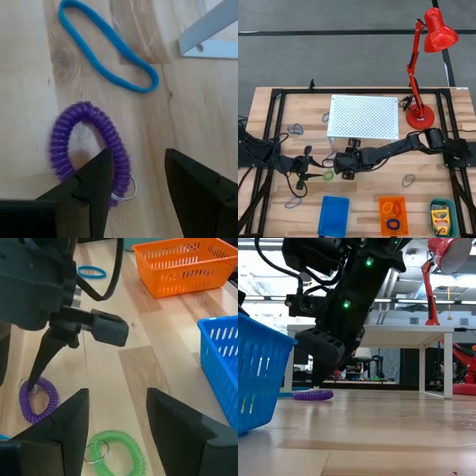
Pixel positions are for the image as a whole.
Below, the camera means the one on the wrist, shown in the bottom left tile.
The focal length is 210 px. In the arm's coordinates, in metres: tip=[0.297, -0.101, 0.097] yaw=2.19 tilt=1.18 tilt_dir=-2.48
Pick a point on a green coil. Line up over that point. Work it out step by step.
Green coil: at (115, 449)
Where the gripper would land: (124, 472)
Gap right in the picture ≈ -0.006 m
Gap up in the picture ≈ 0.020 m
Picture right, in the arm's axes = (cos(yaw), sin(yaw)) = (cos(2.19), sin(2.19)) = (-0.580, 0.814)
Picture up, in the arm's axes = (-sin(yaw), cos(yaw)) = (-0.814, -0.580)
Move = gap right × picture right + gap up × picture up = -0.006 × (-0.580, 0.814) + 0.020 × (-0.814, -0.580) = (-0.013, -0.016) m
Target = tip + move = (0.297, -0.101) + (-0.013, -0.016) = (0.284, -0.117) m
Distance to move = √((-0.013)² + (-0.016)²) = 0.021 m
Lined up to begin with (within 0.02 m)? 0.021 ≥ 0.02, so no
